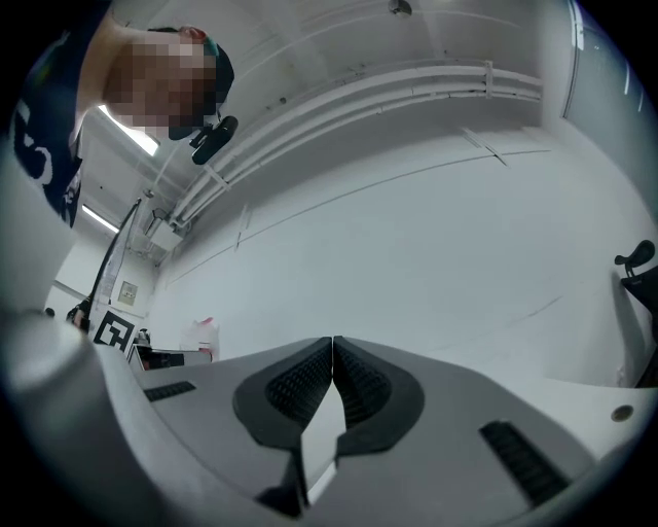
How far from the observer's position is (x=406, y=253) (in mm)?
770

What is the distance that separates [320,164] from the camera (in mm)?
1587

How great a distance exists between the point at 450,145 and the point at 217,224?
3142 millimetres

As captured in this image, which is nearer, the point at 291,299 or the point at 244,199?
the point at 291,299

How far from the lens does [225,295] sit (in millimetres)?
1290

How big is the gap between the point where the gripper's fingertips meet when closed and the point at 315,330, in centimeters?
76.6

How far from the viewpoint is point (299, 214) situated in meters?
1.29

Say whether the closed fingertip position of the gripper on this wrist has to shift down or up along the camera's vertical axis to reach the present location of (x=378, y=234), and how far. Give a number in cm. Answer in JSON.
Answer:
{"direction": "up", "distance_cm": 22.8}

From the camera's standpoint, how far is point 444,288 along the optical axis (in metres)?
0.62

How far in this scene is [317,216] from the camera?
118.7 cm

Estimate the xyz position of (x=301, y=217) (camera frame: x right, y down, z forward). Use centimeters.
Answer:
(-25.4, -38.6, 126.1)

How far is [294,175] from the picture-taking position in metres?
1.72

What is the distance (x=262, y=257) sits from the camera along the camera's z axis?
1265 mm

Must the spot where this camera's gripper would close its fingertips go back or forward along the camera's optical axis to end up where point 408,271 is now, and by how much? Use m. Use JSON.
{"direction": "forward", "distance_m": 0.623}

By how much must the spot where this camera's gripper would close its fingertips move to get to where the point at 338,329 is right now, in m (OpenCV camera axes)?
(0.041, 0.282, 0.646)

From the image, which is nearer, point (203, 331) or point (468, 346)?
point (468, 346)

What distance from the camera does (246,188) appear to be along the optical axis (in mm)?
2281

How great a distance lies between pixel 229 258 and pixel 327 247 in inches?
47.52

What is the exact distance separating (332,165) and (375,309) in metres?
1.47

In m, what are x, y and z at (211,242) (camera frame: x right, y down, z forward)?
(-1.805, -0.319, 1.976)

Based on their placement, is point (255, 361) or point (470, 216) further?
point (470, 216)

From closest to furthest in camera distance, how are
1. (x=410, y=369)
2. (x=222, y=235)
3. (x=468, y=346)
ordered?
1. (x=410, y=369)
2. (x=468, y=346)
3. (x=222, y=235)

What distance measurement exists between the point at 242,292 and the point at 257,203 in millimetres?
1207

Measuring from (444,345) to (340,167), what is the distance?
5.250 ft

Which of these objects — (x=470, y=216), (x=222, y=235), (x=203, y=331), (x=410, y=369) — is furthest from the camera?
(x=222, y=235)

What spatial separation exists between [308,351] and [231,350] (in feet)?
4.39

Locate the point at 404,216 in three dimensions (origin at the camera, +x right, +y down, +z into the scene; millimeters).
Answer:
(435, -283, 865)
